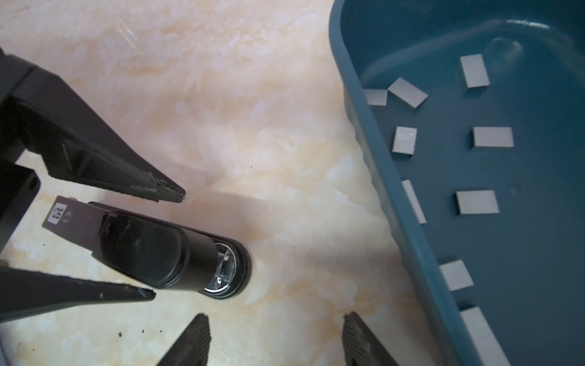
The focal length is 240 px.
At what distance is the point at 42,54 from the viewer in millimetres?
281

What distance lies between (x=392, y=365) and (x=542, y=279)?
11.6 centimetres

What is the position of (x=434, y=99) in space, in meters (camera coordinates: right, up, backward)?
(0.094, 0.052, -0.169)

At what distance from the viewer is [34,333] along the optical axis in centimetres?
16.1

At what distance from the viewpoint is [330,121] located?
0.182 m

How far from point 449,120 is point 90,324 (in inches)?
11.12

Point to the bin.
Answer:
(555, 258)

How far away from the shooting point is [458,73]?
0.566ft

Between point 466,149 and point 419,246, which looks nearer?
point 419,246

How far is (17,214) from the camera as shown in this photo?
111 millimetres

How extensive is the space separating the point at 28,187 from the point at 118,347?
0.366ft

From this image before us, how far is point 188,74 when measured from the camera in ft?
0.736

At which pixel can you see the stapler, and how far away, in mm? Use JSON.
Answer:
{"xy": [158, 250], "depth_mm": 103}

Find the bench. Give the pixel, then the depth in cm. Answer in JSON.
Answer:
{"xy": [231, 90], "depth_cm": 20.8}

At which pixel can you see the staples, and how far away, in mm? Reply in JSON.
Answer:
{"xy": [477, 202], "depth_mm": 140}

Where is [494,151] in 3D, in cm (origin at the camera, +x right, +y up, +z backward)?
(12.0, 1.7, -15.2)

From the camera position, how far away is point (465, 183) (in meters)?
0.148

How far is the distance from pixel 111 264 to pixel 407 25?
0.221 metres

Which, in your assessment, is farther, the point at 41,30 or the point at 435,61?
the point at 41,30

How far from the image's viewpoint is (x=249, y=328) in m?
0.142
